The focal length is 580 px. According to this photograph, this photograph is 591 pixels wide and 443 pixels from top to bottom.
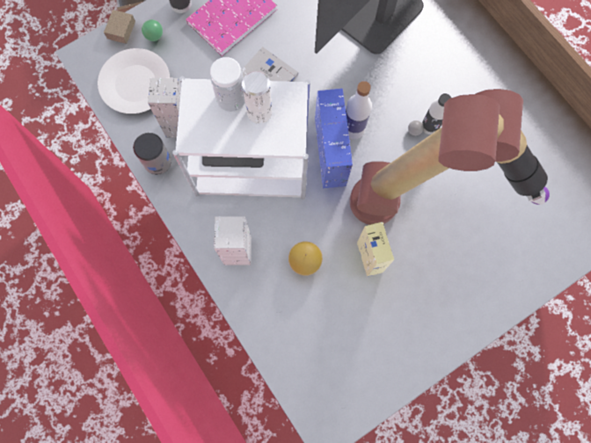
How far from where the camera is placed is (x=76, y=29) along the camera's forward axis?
259.6cm

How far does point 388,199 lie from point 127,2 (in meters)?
1.652

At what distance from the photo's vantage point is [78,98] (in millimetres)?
2508

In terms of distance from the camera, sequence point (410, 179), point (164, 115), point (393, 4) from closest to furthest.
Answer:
1. point (410, 179)
2. point (164, 115)
3. point (393, 4)

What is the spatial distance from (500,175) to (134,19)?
1.081 meters

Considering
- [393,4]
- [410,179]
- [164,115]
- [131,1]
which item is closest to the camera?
[410,179]

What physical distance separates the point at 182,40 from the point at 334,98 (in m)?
0.505

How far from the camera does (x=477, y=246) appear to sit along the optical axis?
145.9 centimetres

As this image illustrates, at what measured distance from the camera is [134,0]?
2405mm

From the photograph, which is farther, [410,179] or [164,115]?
[164,115]

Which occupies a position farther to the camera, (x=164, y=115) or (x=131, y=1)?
(x=131, y=1)

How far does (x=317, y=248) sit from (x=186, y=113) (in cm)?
44.2

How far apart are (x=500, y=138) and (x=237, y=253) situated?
0.606 meters

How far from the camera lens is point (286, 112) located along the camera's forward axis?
1.235m

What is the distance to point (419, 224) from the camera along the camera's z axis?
1.473 meters

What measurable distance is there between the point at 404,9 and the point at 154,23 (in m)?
0.692

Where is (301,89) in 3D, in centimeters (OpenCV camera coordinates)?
(1.2, -28.5, 125.0)

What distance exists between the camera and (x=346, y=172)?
4.573 feet

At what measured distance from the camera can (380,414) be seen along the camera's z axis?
1.354m

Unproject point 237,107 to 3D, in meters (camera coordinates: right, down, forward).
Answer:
(-0.123, -0.240, 1.219)

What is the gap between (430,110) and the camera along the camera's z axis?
1.440 metres

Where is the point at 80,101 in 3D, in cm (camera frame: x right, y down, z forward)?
(-93.5, -52.2, 250.5)
